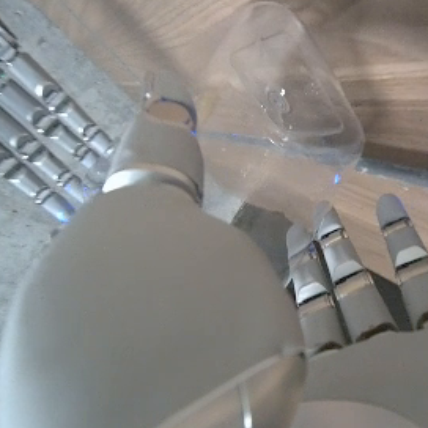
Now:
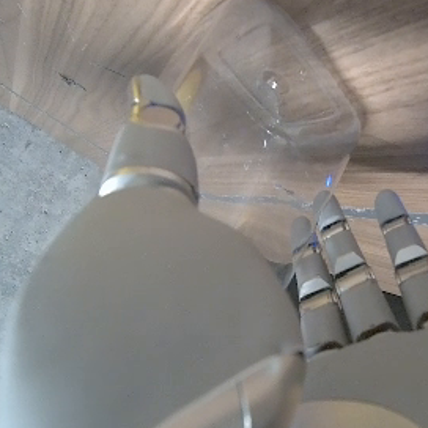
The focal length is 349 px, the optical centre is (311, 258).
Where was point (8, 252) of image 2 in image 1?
hidden
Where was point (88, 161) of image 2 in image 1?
[105, 76]
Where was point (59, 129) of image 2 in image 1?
[73, 26]
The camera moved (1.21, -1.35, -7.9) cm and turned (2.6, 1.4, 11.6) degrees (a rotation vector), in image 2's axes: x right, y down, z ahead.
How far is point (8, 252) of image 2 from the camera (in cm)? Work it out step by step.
Match in image 1: hidden, so can't triangulate
Depth ≈ 74.0 cm
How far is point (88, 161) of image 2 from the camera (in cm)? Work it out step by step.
Match in image 1: (105, 76)
Lens distortion: small, but non-square pixels can throw off triangulation
Depth ≈ 79.4 cm
